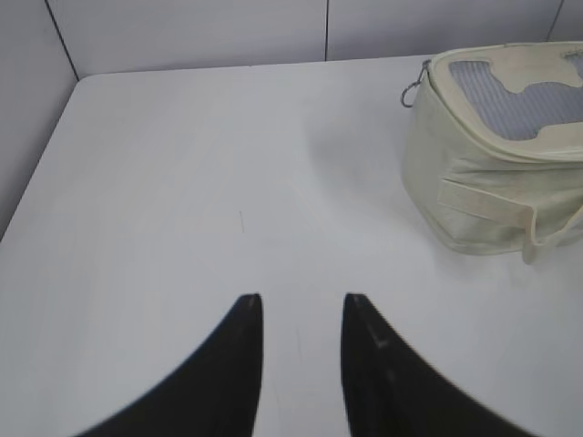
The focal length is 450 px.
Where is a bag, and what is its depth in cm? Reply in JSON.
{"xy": [493, 168], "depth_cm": 36.5}
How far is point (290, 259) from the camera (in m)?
0.455
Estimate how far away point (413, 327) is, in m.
0.403
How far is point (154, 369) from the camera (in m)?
0.383
